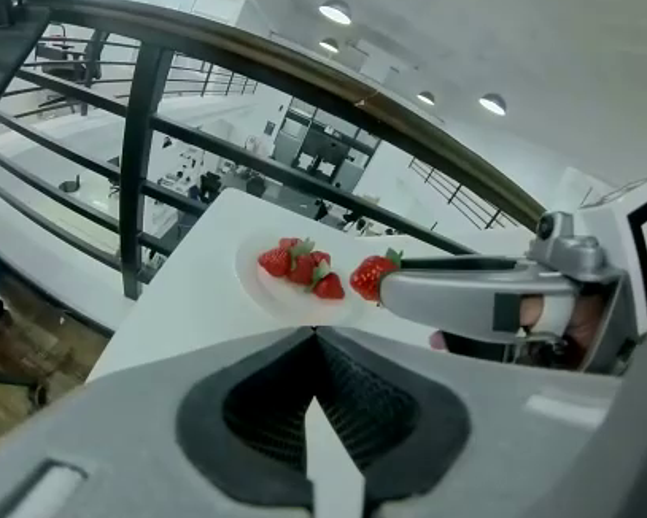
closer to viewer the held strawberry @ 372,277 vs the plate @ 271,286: The held strawberry.
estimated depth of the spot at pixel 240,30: 0.298m.
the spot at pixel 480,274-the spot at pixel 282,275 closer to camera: The spot at pixel 480,274.
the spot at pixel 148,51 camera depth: 0.297m.
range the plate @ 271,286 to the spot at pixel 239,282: 0.034m.
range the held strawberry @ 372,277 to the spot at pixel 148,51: 0.580m.
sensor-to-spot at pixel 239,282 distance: 0.244m.
